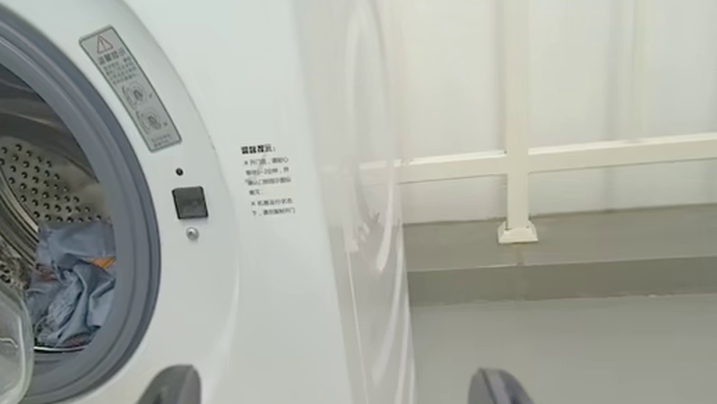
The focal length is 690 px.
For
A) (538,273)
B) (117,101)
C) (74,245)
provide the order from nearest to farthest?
(117,101)
(74,245)
(538,273)

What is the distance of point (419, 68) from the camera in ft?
4.706

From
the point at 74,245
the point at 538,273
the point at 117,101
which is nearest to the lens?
the point at 117,101

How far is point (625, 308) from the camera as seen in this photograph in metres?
1.234

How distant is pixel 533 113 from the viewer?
142.8cm

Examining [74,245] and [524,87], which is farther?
[524,87]

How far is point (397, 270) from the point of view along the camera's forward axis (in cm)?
82.0

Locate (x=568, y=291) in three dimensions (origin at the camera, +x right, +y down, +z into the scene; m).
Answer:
(0.387, 0.168, 1.286)

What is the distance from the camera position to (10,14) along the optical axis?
0.449 meters

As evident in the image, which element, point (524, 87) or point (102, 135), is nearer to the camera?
point (102, 135)

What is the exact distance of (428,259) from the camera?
1.355 m

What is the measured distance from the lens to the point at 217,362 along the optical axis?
49.7 centimetres

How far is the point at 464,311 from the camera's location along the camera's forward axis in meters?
1.294

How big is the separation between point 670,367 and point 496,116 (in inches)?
23.95

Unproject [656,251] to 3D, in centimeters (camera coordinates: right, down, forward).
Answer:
(53.1, 9.2, 126.1)

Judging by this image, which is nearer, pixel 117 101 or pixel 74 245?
pixel 117 101

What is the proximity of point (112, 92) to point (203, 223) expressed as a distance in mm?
102

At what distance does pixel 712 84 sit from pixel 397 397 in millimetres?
969

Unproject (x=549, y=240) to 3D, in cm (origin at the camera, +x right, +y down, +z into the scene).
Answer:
(37.1, 7.8, 137.7)

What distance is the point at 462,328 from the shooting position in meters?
1.227

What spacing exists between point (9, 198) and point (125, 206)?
509mm

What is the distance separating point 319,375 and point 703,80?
115.7cm

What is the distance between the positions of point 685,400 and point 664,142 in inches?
21.88
